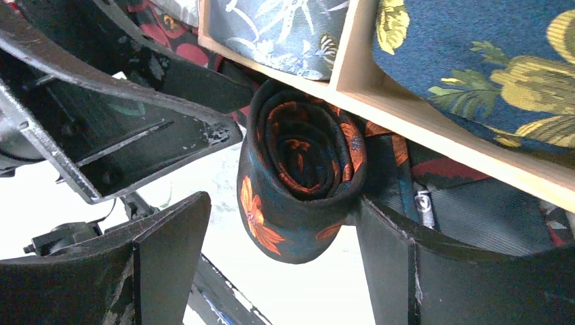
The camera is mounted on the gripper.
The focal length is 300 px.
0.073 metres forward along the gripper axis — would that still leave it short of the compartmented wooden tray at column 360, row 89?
No.

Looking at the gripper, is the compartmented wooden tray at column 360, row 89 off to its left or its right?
right

